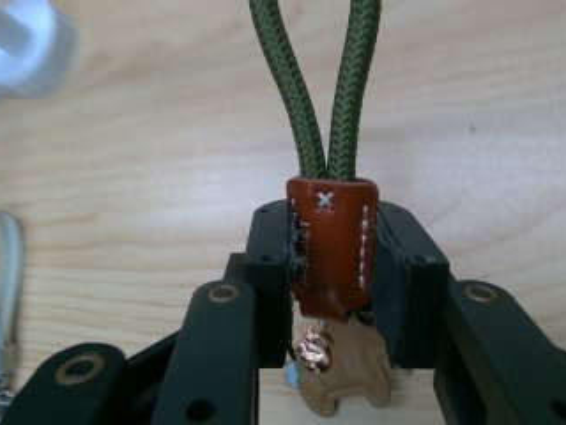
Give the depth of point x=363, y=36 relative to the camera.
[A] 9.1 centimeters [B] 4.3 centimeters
[A]
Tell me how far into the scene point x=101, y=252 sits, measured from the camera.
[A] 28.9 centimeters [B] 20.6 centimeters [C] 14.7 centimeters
[B]
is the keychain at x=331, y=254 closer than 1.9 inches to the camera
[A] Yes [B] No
[B]
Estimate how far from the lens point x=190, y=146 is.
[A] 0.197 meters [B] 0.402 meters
[A]
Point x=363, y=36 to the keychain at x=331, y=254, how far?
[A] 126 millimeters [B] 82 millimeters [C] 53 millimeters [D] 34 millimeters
[C]
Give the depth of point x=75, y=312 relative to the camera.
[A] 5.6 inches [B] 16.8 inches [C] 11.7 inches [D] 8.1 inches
[D]
